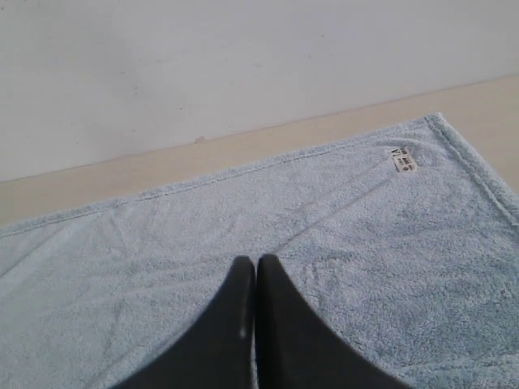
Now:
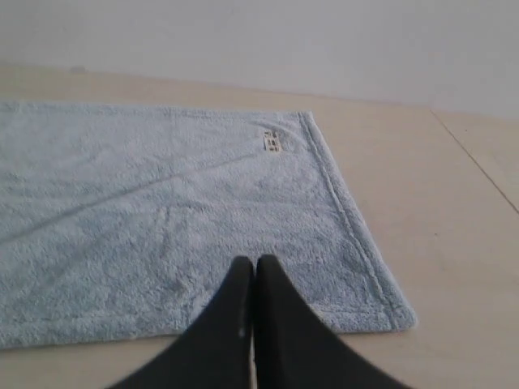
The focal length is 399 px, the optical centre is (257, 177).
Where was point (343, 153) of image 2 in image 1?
[494, 149]
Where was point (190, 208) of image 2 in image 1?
[336, 260]
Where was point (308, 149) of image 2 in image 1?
[449, 157]
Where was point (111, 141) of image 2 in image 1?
[243, 204]
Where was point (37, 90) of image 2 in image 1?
[172, 171]
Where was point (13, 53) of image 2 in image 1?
[146, 143]
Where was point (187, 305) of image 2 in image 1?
hidden
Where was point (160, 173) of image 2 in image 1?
[296, 227]
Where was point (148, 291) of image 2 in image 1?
hidden
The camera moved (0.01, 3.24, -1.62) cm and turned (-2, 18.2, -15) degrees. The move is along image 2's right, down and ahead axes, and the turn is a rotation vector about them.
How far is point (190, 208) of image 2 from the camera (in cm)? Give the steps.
In image 1: (336, 260)
Lens distortion: small
Corrected for the turn = (336, 260) rotated by (2, -18.2, 15) degrees = (187, 246)
Disparity in y = 246 - 208 = 38 px
Pixels from centre = 246 - 177 = 69 px
Depth = (focal length * move down - pixels from centre * move ahead) / disparity = (399 * 3.24 - 69 * (-1.62)) / 38 = (1292.76 - (-111.78)) / 38 = 1404.54 / 38 = 37.0 cm
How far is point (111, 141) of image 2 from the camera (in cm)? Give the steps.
In image 1: (243, 204)
Lens distortion: small
Corrected for the turn = (243, 204) rotated by (2, -18.2, 15) degrees = (106, 169)
Disparity in y = 169 - 141 = 28 px
Pixels from centre = 169 - 177 = -8 px
Depth = (focal length * move down - pixels from centre * move ahead) / disparity = (399 * 3.24 - (-8) * (-1.62)) / 28 = (1292.76 - 12.96) / 28 = 1279.8 / 28 = 45.7 cm
